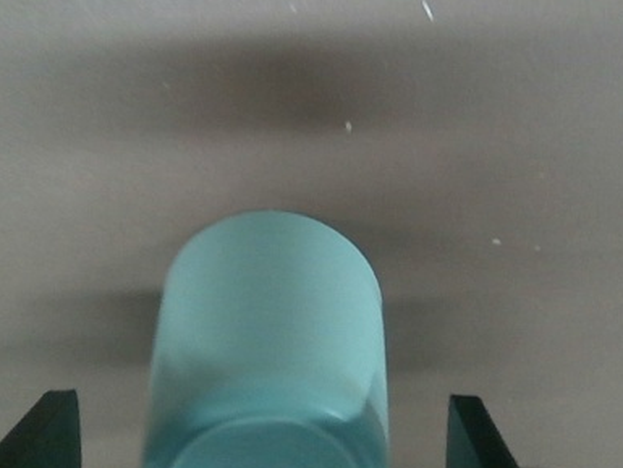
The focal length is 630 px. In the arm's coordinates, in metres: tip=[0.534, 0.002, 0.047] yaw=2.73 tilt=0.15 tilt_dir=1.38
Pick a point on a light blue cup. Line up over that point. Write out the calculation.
Light blue cup: pixel (266, 467)
Spot straight below the gripper: (270, 410)
Gap right in the image ≈ 0.000 m
Gap up in the image ≈ 0.009 m (measured in the arm's xy plane; from this camera angle, the point appears below the landing spot)
Image right, in the arm's axes = (cos(yaw), sin(yaw)) = (cos(2.73), sin(2.73)) = (-0.916, 0.400)
Image up, in the arm's axes = (-sin(yaw), cos(yaw)) = (-0.400, -0.916)
Move = gap right · image right + gap up · image up = 0.000 · (-0.916, 0.400) + 0.009 · (-0.400, -0.916) = (-0.004, -0.008) m
Target = tip + move = (0.534, 0.002) + (-0.004, -0.008) = (0.530, -0.006) m
Length of the move = √((-0.004)² + (-0.008)²) = 0.009 m
Lined up before the move (within 0.02 m)? 0.009 < 0.02, so yes
